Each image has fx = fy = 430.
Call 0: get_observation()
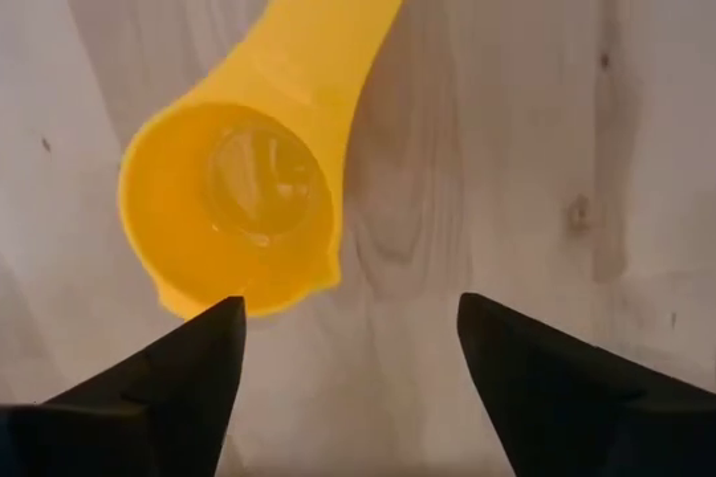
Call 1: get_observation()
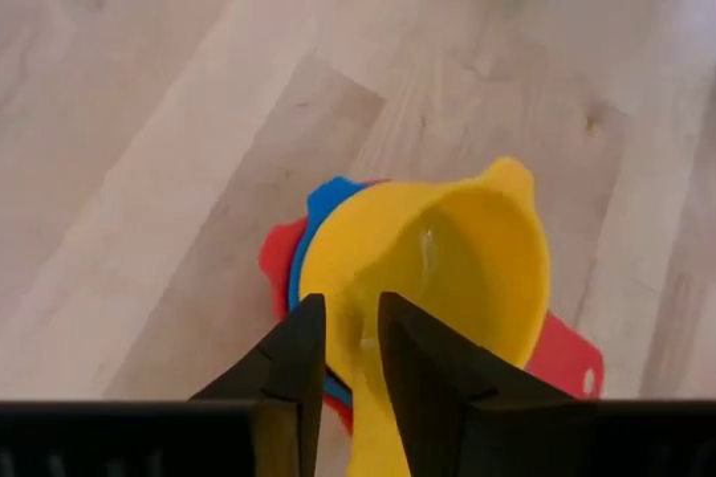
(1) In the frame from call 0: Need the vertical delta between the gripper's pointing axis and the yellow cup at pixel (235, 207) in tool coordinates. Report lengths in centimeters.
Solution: 0.9 centimeters up
